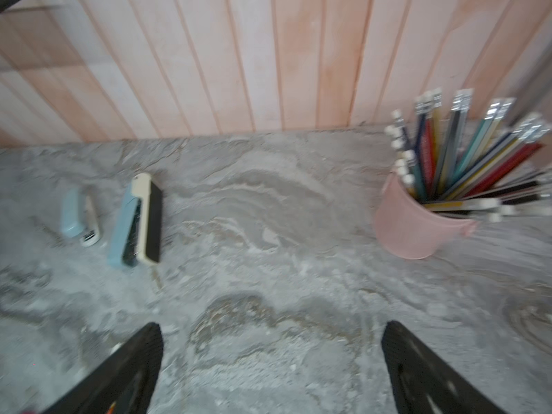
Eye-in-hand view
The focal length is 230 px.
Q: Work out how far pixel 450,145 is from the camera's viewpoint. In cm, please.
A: around 24.8 centimetres
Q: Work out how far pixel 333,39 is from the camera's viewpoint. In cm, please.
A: around 34.2 centimetres
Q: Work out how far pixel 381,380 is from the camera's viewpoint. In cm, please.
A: around 26.7 centimetres
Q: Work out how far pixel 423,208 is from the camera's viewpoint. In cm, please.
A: around 23.7 centimetres
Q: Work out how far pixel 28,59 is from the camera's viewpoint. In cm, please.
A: around 40.3 centimetres
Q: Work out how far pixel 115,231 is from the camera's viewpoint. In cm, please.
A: around 36.4 centimetres
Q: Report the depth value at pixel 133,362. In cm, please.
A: around 7.7 centimetres
